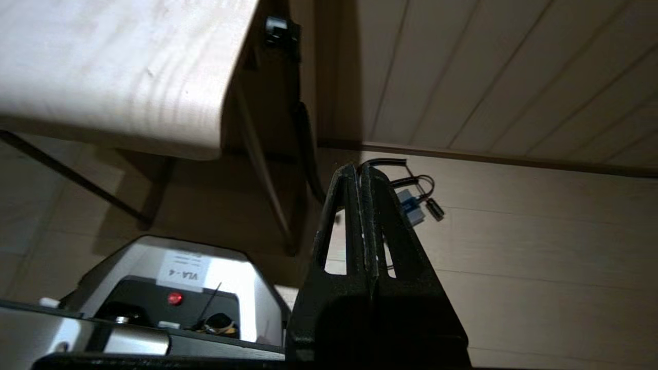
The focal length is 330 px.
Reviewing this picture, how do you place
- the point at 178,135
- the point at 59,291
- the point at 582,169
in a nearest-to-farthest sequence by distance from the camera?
the point at 178,135 → the point at 59,291 → the point at 582,169

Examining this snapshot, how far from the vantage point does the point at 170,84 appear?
0.28 metres

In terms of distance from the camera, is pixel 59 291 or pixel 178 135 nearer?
pixel 178 135

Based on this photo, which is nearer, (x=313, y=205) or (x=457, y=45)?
(x=457, y=45)

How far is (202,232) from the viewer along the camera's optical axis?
1.09 metres

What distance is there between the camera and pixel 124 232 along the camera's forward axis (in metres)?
1.06

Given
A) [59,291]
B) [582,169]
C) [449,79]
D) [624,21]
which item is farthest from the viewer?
[582,169]

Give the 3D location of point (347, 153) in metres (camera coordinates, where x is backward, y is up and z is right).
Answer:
(-1.151, 0.107, 0.059)

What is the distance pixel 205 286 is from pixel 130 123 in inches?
20.55

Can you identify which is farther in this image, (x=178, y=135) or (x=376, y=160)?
(x=376, y=160)

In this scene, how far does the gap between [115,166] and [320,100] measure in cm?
78.7

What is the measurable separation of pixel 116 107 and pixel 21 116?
0.10m

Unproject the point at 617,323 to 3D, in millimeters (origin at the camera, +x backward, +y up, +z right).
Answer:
(-949, -405, 835)

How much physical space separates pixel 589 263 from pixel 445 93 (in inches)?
28.44

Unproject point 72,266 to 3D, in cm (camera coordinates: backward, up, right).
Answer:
(-101.4, -25.5, -80.0)

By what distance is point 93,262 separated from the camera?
40.09 inches

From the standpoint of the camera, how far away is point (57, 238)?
104.3 cm

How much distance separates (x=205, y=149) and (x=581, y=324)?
1.15 metres

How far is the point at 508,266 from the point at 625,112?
20.13 inches

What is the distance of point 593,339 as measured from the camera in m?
0.93

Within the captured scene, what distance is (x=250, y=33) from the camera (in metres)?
0.31

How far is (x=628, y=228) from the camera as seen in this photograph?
41.15 inches

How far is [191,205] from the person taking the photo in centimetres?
112.3
